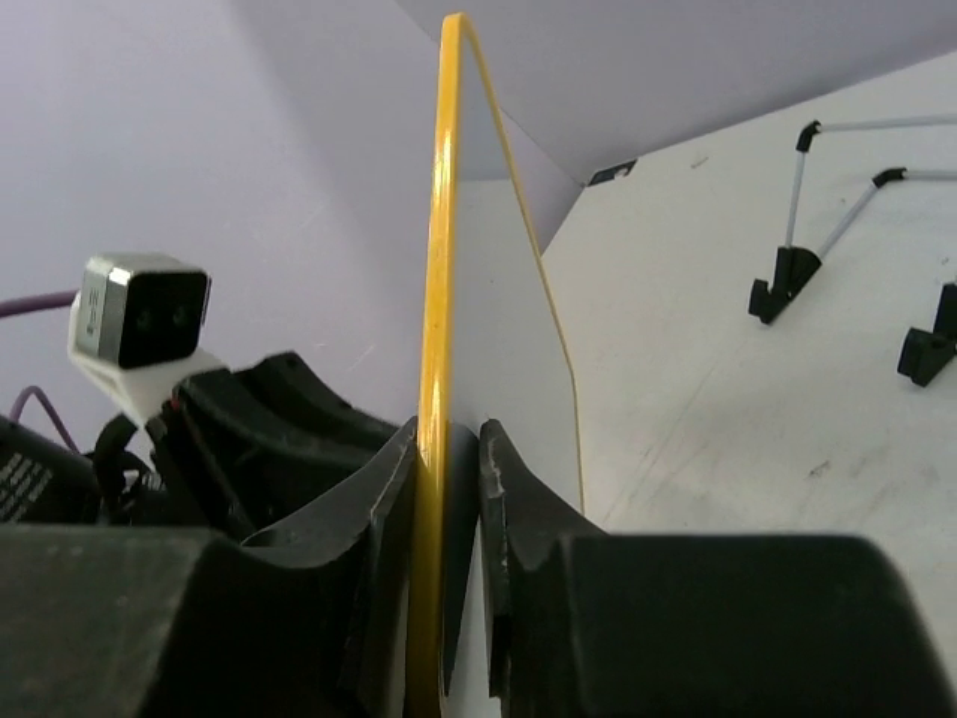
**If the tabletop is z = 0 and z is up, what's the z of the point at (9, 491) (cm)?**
Its height is 39.2 cm.

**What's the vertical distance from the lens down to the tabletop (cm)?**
The camera is at 37.6 cm.

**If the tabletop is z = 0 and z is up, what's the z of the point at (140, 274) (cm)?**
Its height is 40.0 cm.

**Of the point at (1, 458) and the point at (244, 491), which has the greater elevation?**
The point at (1, 458) is higher.

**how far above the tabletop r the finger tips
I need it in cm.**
I'd estimate 31.1 cm.

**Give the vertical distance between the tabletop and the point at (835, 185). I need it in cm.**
Its height is 0.0 cm.

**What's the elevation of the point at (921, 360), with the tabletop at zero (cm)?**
It's 2.4 cm up.

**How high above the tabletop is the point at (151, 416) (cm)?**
Its height is 36.6 cm.

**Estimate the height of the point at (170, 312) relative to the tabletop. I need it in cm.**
Its height is 38.4 cm.

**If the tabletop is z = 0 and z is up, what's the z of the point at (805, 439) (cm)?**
Its height is 0.0 cm.

